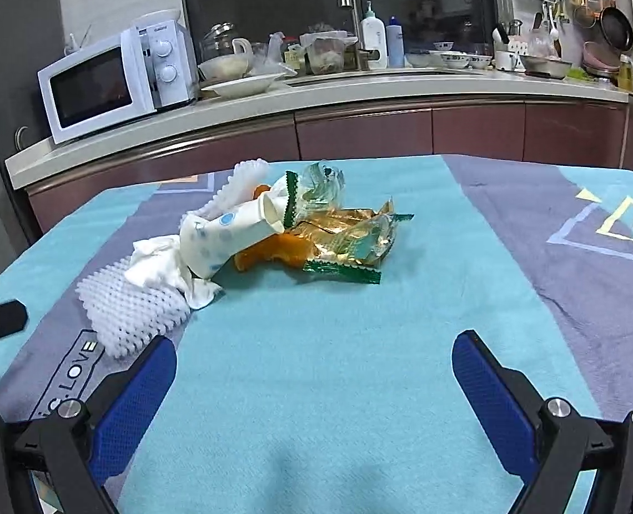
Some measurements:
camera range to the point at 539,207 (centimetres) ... 30.5
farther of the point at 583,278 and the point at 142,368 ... point at 583,278
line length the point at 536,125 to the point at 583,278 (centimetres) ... 90.4
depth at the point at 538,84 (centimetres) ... 78.4
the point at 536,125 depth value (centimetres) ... 84.7
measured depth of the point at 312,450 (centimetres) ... 14.5
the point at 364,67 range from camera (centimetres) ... 111.3
